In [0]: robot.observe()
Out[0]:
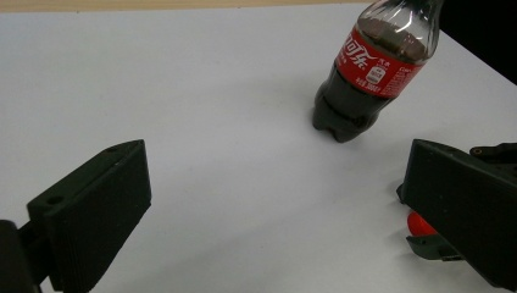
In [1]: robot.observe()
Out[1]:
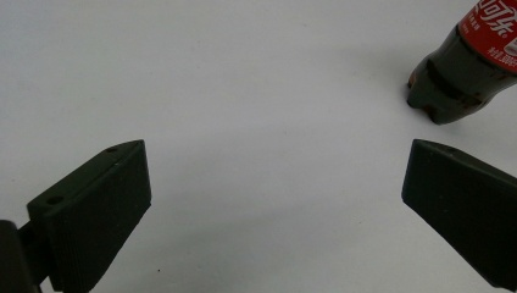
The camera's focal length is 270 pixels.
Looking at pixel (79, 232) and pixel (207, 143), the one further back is pixel (207, 143).
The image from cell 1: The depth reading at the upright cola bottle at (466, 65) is nineteen centimetres.
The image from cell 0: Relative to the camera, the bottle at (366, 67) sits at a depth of twenty centimetres.
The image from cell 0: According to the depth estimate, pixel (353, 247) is twenty centimetres from the camera.
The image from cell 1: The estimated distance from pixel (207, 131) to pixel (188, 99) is three centimetres.
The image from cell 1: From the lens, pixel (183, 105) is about eighteen centimetres away.
